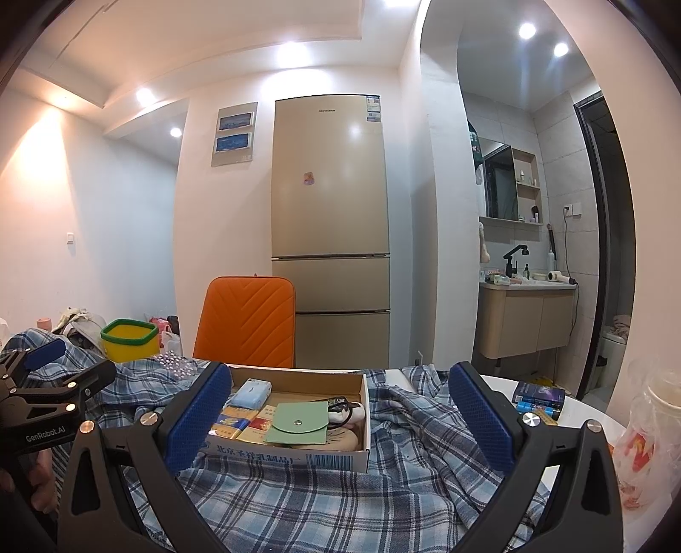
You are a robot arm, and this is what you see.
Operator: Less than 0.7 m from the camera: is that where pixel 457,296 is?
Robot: no
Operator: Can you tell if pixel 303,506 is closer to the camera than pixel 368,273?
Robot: yes
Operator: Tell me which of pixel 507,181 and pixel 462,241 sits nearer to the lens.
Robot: pixel 462,241
